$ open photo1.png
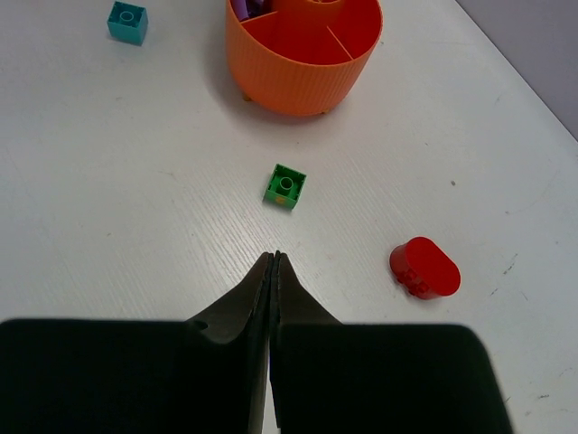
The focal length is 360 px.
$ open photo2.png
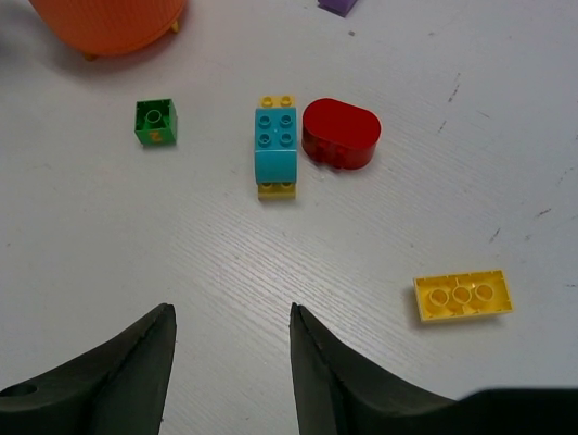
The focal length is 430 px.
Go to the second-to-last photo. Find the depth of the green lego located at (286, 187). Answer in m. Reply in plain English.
It's 0.354 m away.
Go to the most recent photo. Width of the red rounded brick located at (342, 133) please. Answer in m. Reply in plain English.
Close to 0.060 m.
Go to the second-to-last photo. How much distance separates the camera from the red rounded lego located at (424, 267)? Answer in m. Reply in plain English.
Roughly 0.332 m.
